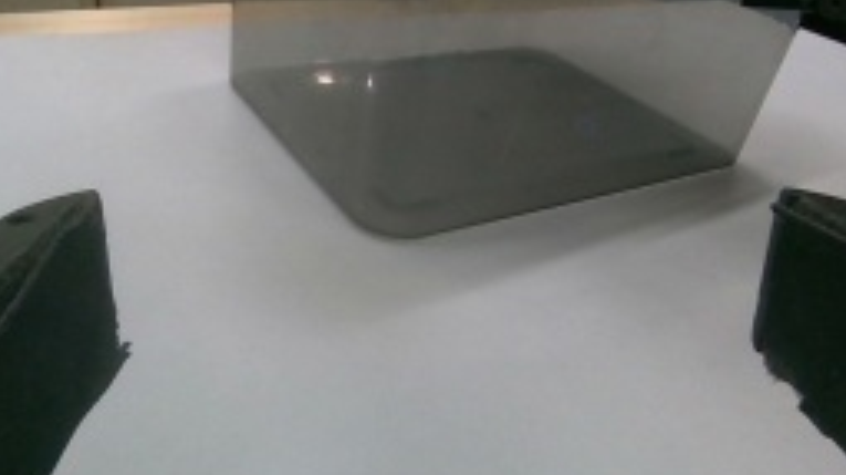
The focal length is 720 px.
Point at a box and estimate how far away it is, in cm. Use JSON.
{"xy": [495, 68], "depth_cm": 24.5}
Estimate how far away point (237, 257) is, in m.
0.250
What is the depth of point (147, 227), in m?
0.257
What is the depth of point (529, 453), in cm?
19.4
